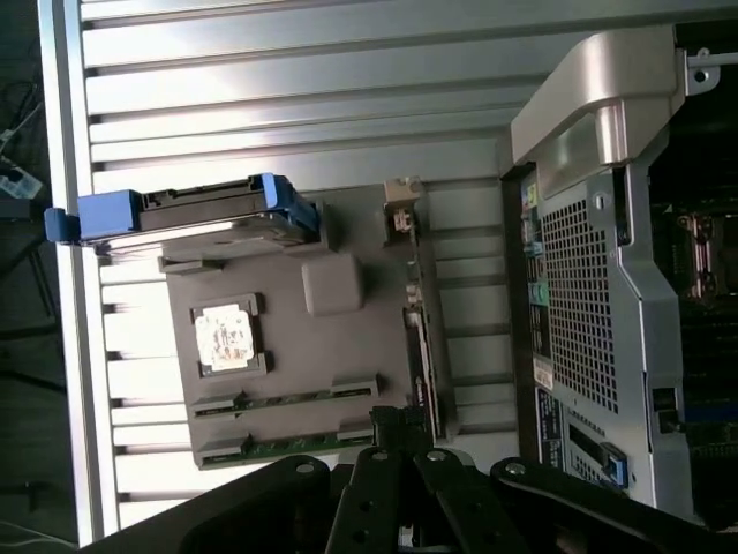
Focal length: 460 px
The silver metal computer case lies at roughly 0.238 m from the camera.
